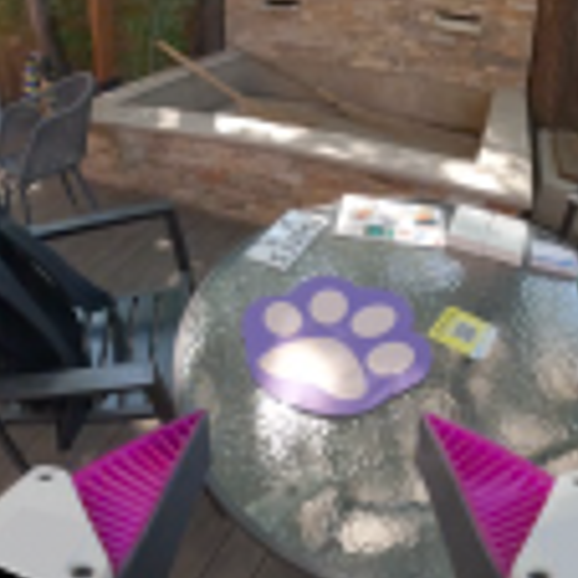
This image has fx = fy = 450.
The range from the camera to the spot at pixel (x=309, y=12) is 308.7 centimetres.
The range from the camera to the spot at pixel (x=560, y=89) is 254.6 centimetres.
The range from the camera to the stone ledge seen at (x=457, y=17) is 261.9 centimetres.
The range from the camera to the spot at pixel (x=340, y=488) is 46.0 centimetres.
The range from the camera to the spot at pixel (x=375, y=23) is 292.6 centimetres.
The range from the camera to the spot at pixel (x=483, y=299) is 68.6 centimetres.
